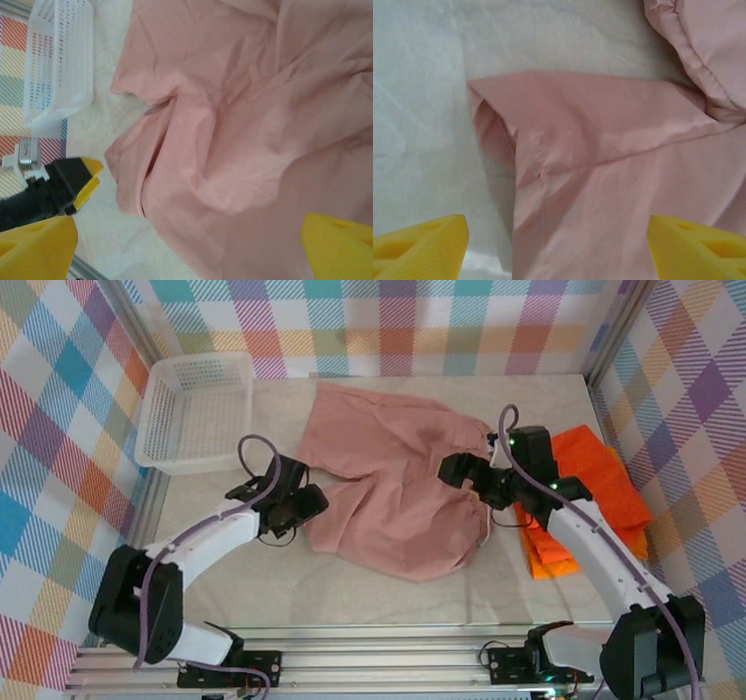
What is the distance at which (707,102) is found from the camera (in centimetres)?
18.1

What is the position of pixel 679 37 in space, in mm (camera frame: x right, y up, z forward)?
(85, 71, 156)

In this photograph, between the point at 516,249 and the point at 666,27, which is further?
the point at 666,27

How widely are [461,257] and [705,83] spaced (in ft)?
0.606

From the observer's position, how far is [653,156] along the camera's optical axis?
0.148 meters

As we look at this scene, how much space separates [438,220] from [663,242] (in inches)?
3.26

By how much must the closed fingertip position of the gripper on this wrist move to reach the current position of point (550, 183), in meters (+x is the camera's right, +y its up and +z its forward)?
(-0.004, 0.012, 0.032)

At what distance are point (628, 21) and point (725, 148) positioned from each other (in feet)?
0.391

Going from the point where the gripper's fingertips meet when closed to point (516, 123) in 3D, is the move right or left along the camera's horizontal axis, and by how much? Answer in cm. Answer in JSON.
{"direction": "left", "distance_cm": 2.1}

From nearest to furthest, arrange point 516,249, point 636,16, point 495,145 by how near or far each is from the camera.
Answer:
point 516,249, point 495,145, point 636,16

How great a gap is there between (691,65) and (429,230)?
0.182 meters

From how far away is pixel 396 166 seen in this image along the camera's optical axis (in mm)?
130

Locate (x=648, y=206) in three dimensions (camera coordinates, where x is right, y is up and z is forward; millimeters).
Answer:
(59, -42, 145)

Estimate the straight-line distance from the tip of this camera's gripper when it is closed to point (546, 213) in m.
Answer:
0.033

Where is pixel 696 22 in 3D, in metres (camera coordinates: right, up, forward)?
(0.093, 0.078, 0.150)

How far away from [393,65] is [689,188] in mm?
197

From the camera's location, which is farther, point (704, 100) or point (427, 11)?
point (704, 100)

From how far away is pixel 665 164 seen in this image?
15.1 centimetres

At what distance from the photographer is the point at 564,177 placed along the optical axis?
0.127m

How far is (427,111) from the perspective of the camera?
0.434 feet

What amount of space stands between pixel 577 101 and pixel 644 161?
0.058 meters

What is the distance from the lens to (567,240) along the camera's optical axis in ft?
0.423

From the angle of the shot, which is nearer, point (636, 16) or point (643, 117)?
point (643, 117)

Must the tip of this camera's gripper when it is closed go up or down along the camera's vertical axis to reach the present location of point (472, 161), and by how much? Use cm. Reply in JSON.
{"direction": "up", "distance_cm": 2.2}

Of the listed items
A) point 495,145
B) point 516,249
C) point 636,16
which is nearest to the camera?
point 516,249

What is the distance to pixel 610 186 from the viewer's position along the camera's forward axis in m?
0.138

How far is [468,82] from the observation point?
0.452 ft
